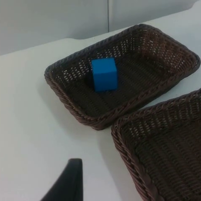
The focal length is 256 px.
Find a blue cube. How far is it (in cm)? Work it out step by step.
Location: (104, 74)
Edge pixels: (103, 58), (107, 90)
Size in the image = sqrt((107 - 103)^2 + (90 - 58)^2) = 32 px
Actual size ≈ 7.0 cm
Depth = focal length * actual size / size in the image = 256 * 7.0 / 32 = 56.0 cm
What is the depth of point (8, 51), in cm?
69.1
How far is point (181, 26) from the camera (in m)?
0.717
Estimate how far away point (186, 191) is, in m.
0.414
